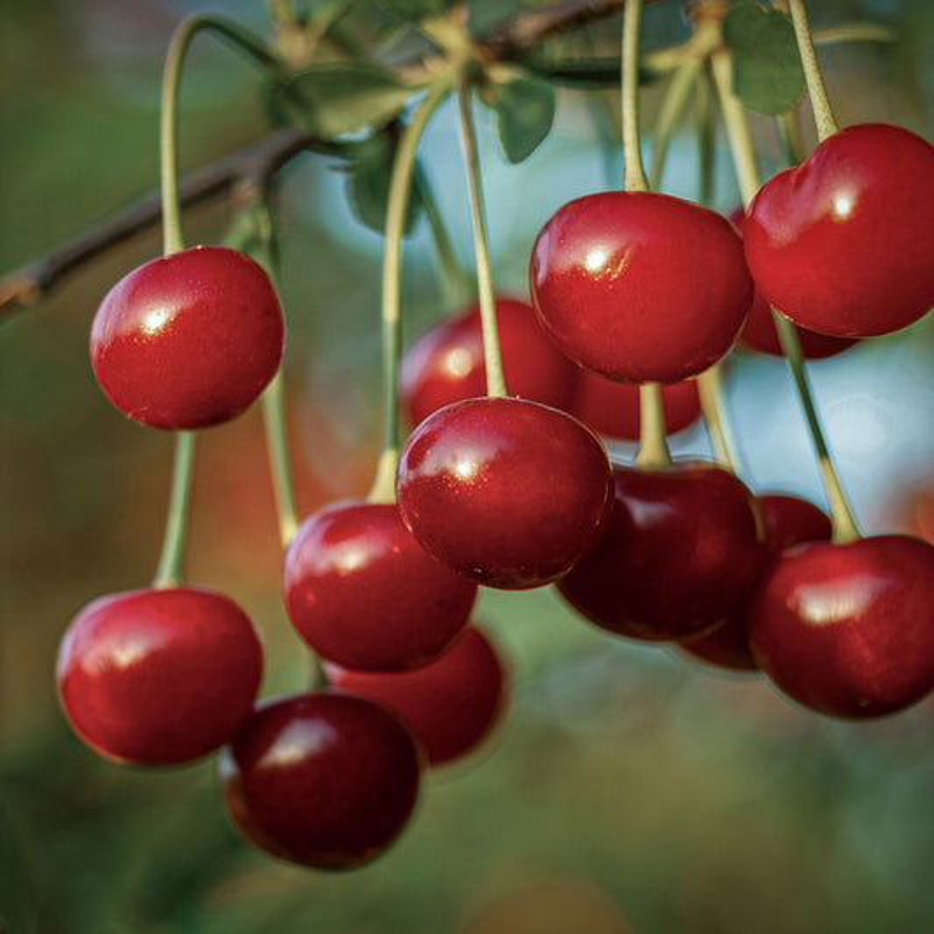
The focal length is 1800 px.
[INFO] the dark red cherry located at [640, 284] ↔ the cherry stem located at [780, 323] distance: 3.2 cm
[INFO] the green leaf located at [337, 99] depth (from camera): 20.6 cm
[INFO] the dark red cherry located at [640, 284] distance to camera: 15.5 cm
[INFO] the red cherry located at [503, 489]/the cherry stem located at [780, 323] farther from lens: The cherry stem
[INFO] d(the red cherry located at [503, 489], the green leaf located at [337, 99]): 7.1 cm
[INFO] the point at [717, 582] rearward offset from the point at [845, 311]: 2.4 cm
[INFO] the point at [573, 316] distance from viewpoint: 15.6 cm
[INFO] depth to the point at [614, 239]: 15.5 cm
